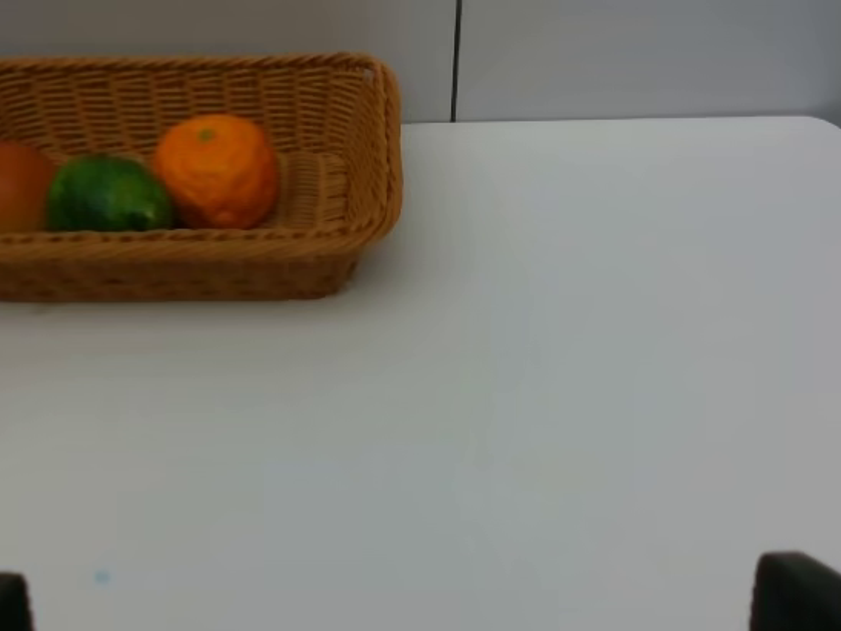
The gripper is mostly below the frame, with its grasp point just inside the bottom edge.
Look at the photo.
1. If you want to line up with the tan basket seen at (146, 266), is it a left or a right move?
Looks like left.
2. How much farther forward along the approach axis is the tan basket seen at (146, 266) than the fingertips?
Approx. 396 millimetres.
